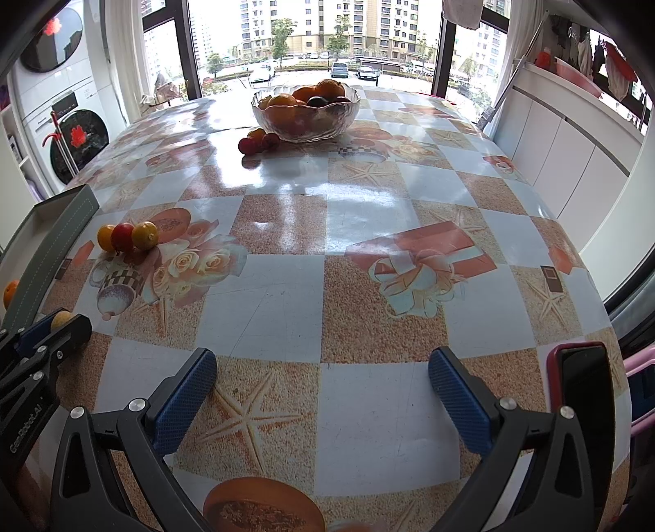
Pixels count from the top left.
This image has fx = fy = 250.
Query: Are the camera and point (236, 138) separated by more than 0.4 m? (Y/N)
Result: N
Query: Would you say point (185, 95) lies more than 0.8 m from where the camera is? (Y/N)
Result: Y
Query: From where this photo was taken, how far away is point (416, 129)? Use m. Tell me briefly.
Result: It's about 0.283 m away.
Query: From this vantage point, how far off is point (327, 458)? Use m. Tell me briefly.
Result: I'd say 0.087 m.
Query: In terms of distance to the camera, which is greater: point (180, 106) or point (252, 251)? Tell me briefly.
Result: I'd go with point (180, 106).
Query: Estimate depth: point (134, 293). Use m. Tell me briefly.
Result: I'd say 0.136 m.
